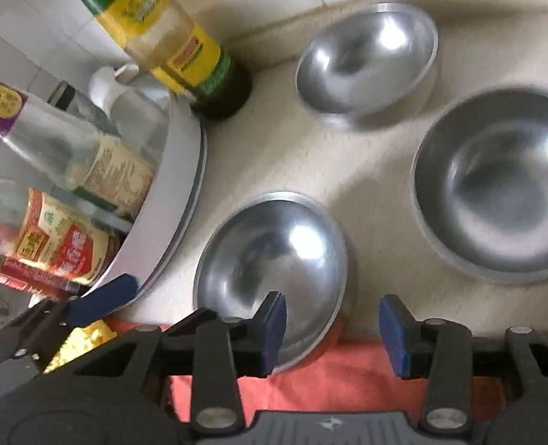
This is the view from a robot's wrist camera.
Taking the orange cloth located at x=354, y=382 as the closer one, how much farther is the green-labelled bottle located at x=155, y=21? No need to be exact. Answer in a sentence. -> The depth of the green-labelled bottle located at x=155, y=21 exceeds that of the orange cloth located at x=354, y=382 by 0.09m.
distance from camera to the white round tray located at x=181, y=204? No need to be exact. Answer in a sentence. -> The camera depth at the white round tray located at x=181, y=204 is 0.37m.
Compute the depth of pixel x=230, y=185 in camera coordinates. No need to be exact. Answer in a sentence. -> The distance from the camera to pixel x=230, y=185 comes out to 0.37m.
How far does the orange cloth located at x=354, y=382 sit from the white round tray located at x=181, y=204? No need to be exact. Answer in a sentence. -> The real-world distance between the white round tray located at x=181, y=204 and the orange cloth located at x=354, y=382 is approximately 0.23m.
How far away does pixel x=271, y=256 sit from the point where this was shot? No need to be exact. Answer in a sentence. -> Pixel x=271, y=256 appears at a camera distance of 0.24m.
